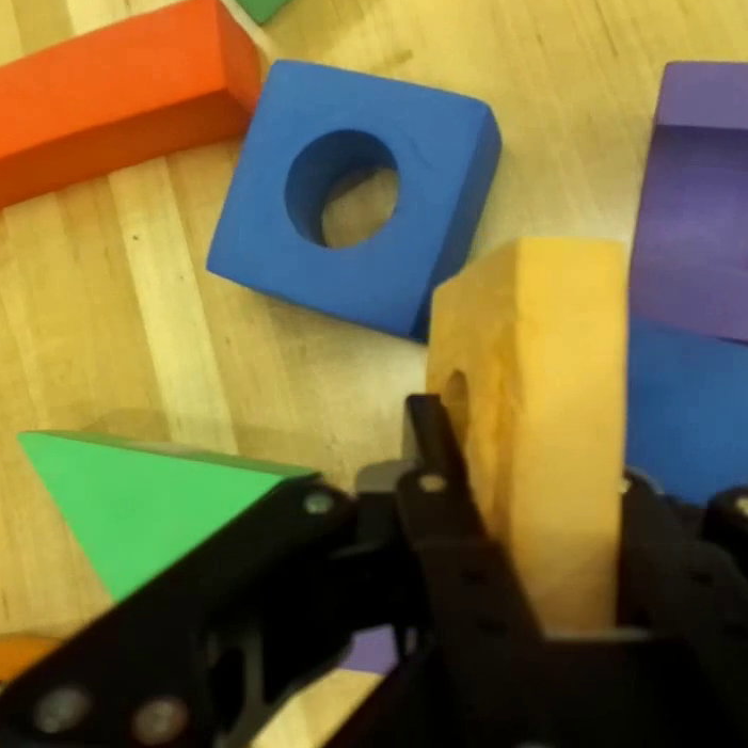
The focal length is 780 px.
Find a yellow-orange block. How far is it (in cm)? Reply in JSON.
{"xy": [569, 427], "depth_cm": 11.2}
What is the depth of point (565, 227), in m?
0.261
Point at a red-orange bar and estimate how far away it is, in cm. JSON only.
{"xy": [75, 109], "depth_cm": 28.4}
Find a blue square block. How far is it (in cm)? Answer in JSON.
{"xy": [432, 184], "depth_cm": 24.0}
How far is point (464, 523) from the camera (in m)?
0.115
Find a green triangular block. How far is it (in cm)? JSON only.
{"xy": [158, 508], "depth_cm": 26.5}
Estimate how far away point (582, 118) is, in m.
0.262
